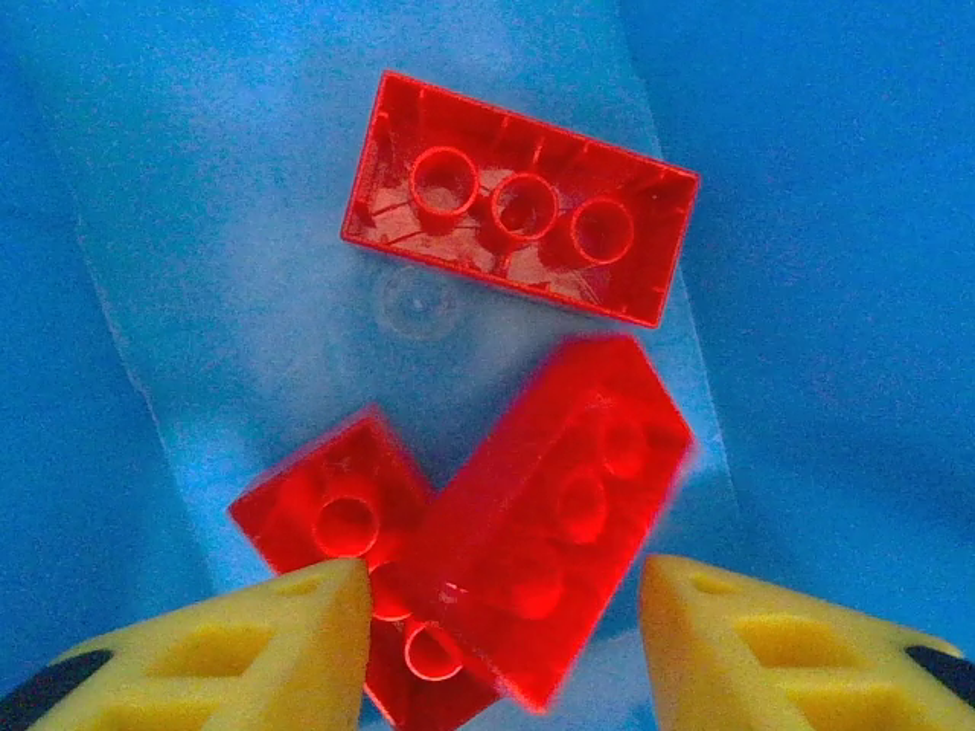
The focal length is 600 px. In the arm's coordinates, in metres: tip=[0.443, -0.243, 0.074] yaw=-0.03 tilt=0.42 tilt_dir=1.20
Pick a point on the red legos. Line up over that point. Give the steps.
Red legos: pixel (556, 518)
Going straight down, the gripper lands at: (497, 574)
Offset right in the picture ≈ 0.011 m
Offset up in the picture ≈ 0.007 m
Picture right, in the arm's axes = (cos(yaw), sin(yaw)) = (cos(-0.03), sin(-0.03)) = (1.000, -0.030)
Picture up, in the arm's axes = (-sin(yaw), cos(yaw)) = (0.030, 1.000)
Move = offset right × picture right + offset up × picture up = 0.011 × (1.000, -0.030) + 0.007 × (0.030, 1.000) = (0.011, 0.007) m
New position = tip + move = (0.443, -0.243) + (0.011, 0.007) = (0.454, -0.236) m
Length of the move = √(0.011² + 0.007²) = 0.013 m
Lined up already (within 0.02 m)? 0.013 < 0.02, so yes
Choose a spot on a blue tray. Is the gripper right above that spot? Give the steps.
Blue tray: pixel (823, 229)
Going straight down, the gripper lands at: (497, 574)
Offset right in the picture ≈ 0.052 m
Offset up in the picture ≈ 0.057 m
Picture right, in the arm's axes = (cos(yaw), sin(yaw)) = (cos(-0.03), sin(-0.03)) = (1.000, -0.030)
Picture up, in the arm's axes = (-sin(yaw), cos(yaw)) = (0.030, 1.000)
Move = offset right × picture right + offset up × picture up = 0.052 × (1.000, -0.030) + 0.057 × (0.030, 1.000) = (0.054, 0.055) m
New position = tip + move = (0.443, -0.243) + (0.054, 0.055) = (0.497, -0.188) m
Length of the move = √(0.054² + 0.055²) = 0.077 m
Lined up (within 0.02 m)? 0.077 ≥ 0.02, so no
